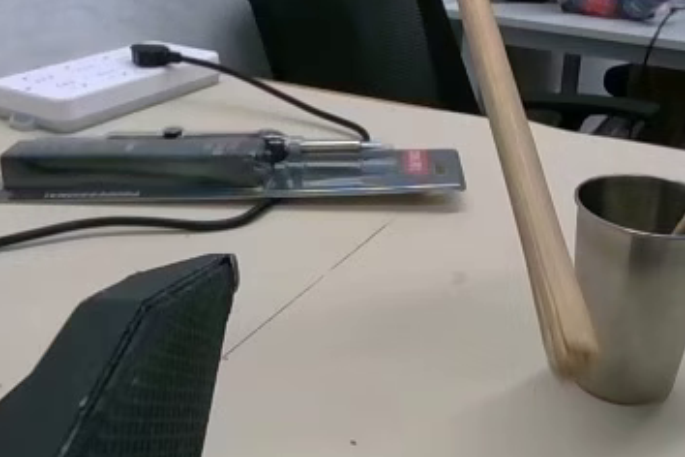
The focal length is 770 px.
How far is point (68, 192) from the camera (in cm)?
49.1
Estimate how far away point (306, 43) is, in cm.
91.1
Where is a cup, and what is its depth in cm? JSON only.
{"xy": [647, 287], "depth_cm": 30.8}
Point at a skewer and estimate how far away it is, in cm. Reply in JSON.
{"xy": [519, 150], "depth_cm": 11.9}
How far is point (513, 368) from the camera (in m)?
0.350
